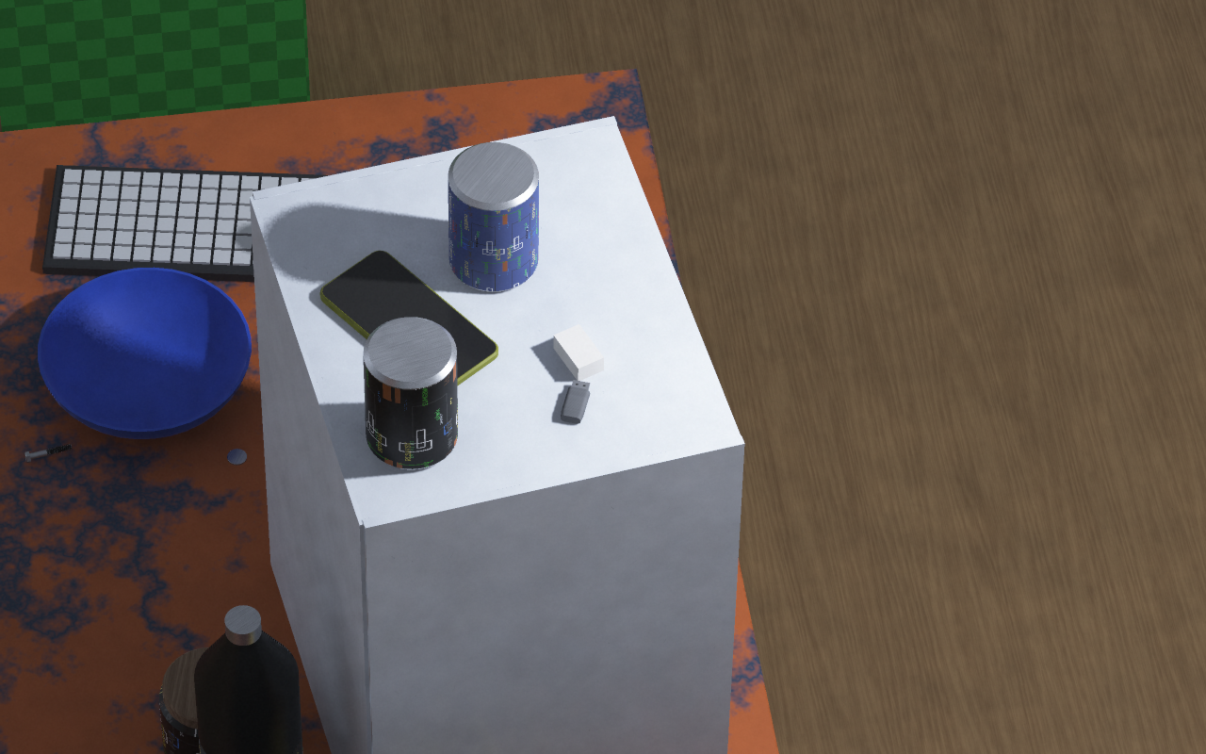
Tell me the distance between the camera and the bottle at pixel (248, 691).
4.36 metres.
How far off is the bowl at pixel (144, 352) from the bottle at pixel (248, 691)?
0.64 metres.
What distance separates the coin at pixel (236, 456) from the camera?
4.84 metres.
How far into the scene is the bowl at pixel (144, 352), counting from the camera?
4.92 metres.
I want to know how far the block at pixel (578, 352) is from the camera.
4.25 metres.
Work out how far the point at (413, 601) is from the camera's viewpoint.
4.25 metres.
